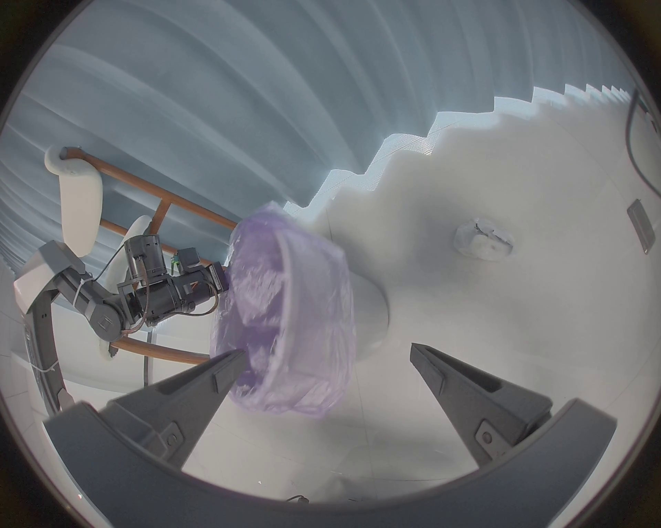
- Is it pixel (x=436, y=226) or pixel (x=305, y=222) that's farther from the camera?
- pixel (x=305, y=222)
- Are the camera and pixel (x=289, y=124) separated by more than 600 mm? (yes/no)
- no
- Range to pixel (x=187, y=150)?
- 346 mm
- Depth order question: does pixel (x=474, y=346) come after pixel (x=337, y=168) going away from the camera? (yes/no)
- no
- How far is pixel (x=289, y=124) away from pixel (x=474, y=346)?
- 632 mm
